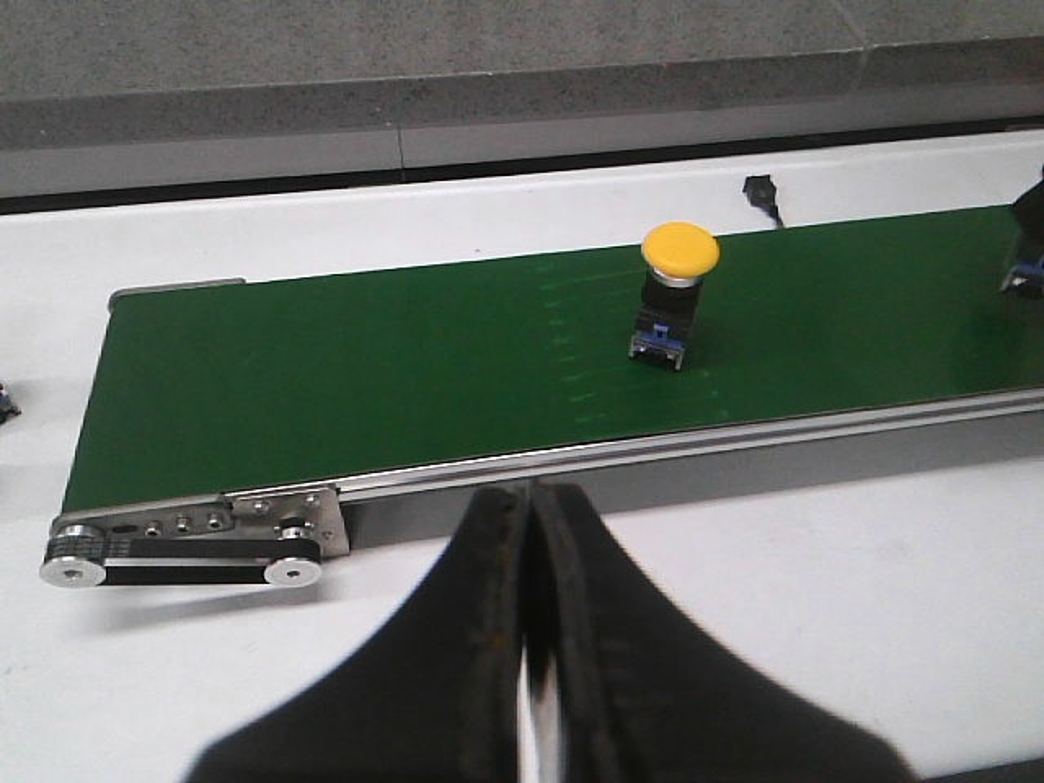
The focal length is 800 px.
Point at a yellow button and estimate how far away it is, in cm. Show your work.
Pixel: (679, 248)
Edges: (643, 250), (718, 250)
Size in the image = 718 - 643 = 75 px
Real size ~ 3.5 cm
Distance from the camera = focal length * real size / size in the image = 800 * 3.5 / 75 = 37.3 cm
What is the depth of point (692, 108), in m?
0.649
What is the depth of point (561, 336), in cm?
45.4
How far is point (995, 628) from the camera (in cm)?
41.3
